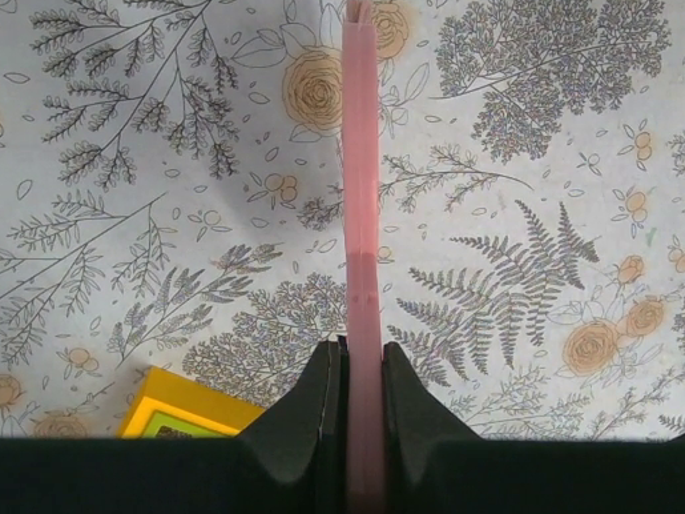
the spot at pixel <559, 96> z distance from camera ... 12.1 in
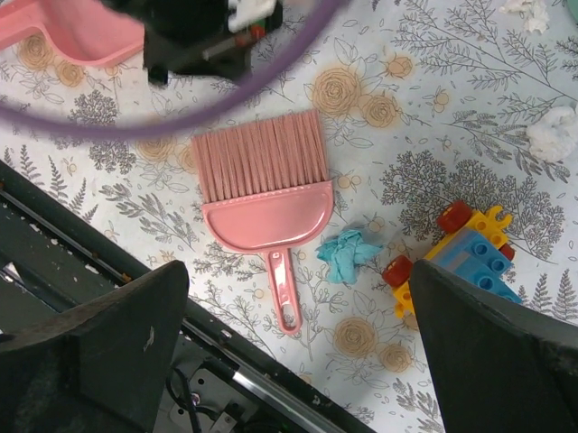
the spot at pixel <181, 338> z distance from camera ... 15.1 in
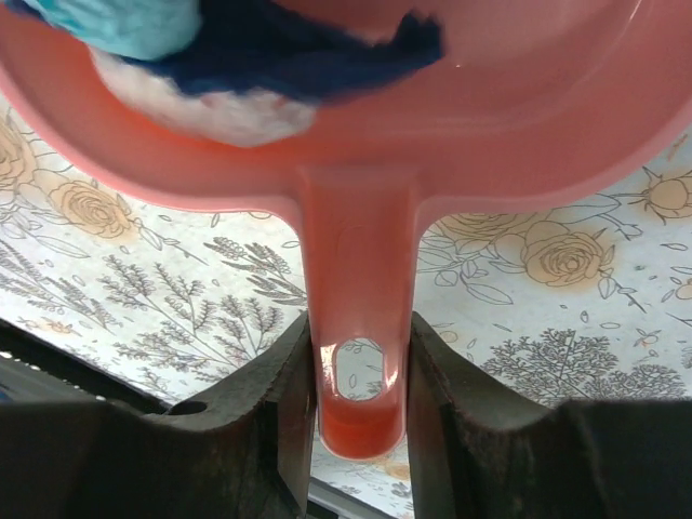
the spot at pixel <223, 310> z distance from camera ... 8.3 in
